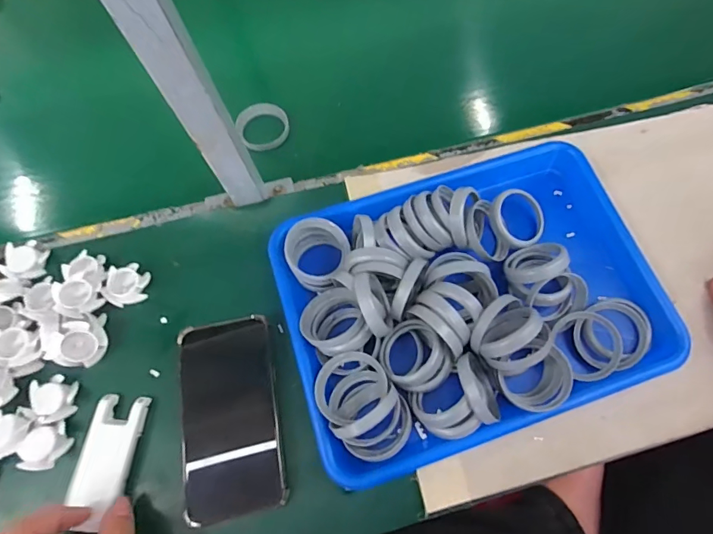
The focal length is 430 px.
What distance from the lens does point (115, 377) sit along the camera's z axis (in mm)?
422

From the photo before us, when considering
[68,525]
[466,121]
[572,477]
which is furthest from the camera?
[466,121]

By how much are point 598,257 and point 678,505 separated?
0.253 meters

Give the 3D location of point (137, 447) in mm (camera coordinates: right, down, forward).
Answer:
(-186, 157, 394)

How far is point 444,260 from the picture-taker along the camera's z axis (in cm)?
39.3

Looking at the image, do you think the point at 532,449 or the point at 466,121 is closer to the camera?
the point at 532,449

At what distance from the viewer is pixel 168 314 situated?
438 mm

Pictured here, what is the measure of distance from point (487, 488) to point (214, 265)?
1.078ft

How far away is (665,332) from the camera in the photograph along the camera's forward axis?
0.360 m

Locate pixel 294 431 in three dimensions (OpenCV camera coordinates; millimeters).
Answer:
(-52, 144, 383)

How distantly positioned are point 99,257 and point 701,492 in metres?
0.626

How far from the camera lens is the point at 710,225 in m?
0.435

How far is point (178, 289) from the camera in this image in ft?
1.469

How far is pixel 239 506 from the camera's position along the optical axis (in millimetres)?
365

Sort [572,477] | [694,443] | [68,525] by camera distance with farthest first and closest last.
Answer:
1. [572,477]
2. [694,443]
3. [68,525]

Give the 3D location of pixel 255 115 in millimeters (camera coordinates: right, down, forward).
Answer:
(-116, -178, 533)

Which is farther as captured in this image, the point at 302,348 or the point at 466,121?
the point at 466,121

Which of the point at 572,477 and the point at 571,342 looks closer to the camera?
the point at 571,342

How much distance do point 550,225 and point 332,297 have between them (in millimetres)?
244

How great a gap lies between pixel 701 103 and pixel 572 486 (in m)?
0.474

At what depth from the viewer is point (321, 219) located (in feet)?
1.376

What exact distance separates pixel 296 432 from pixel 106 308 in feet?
0.720

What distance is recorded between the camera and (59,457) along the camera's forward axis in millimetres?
399
